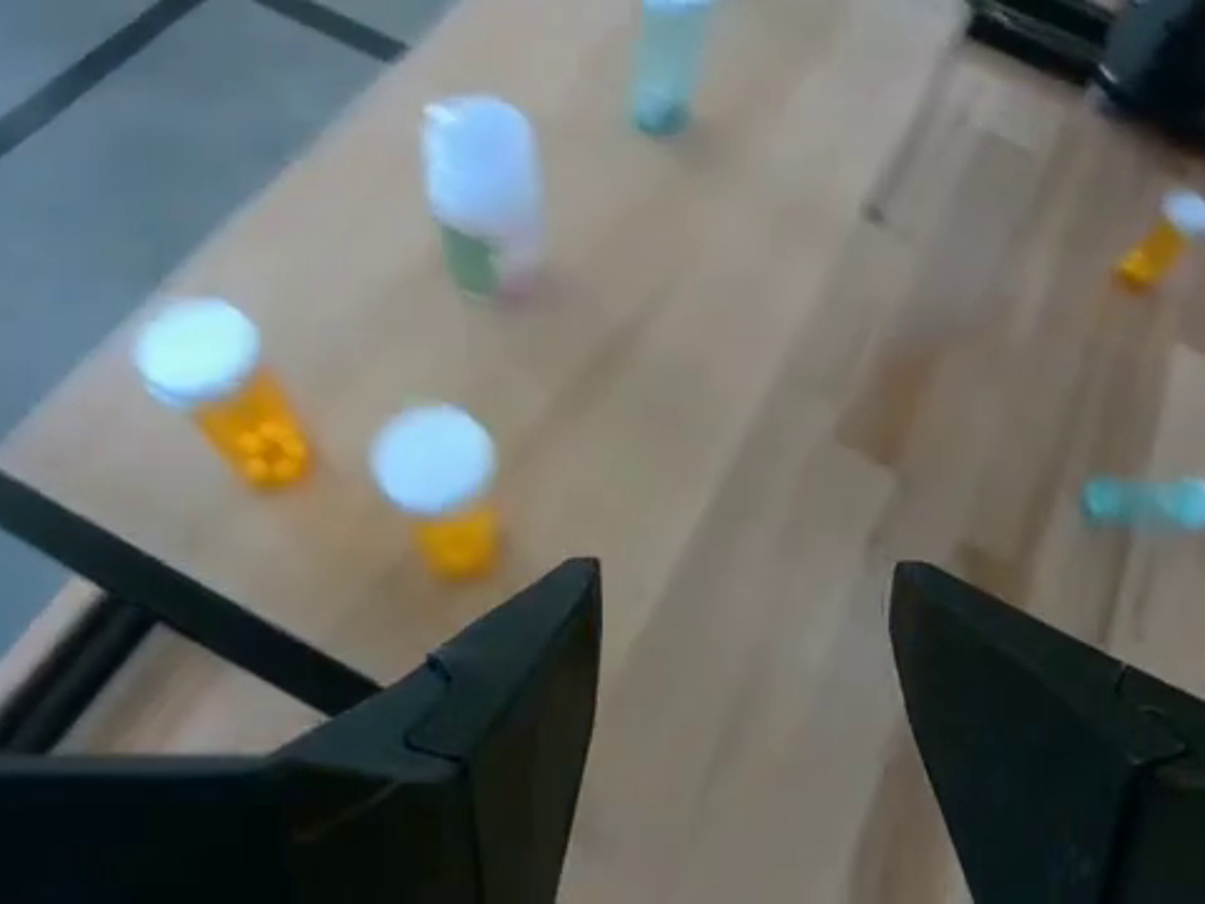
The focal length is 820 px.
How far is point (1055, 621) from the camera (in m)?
0.412
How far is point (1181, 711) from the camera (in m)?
0.067
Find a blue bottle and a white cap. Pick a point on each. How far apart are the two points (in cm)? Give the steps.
Blue bottle: pixel (669, 61), depth ≈ 30.2 cm
White cap: pixel (435, 463), depth ≈ 18.5 cm
Gap in the image plane ≈ 15.8 cm
Depth gap = 30.2 − 18.5 = 11.7 cm
Distance = √(gap in the image plane² + depth gap²) = √(15.8² + 11.7²) = 19.7 cm
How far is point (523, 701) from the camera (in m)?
0.067
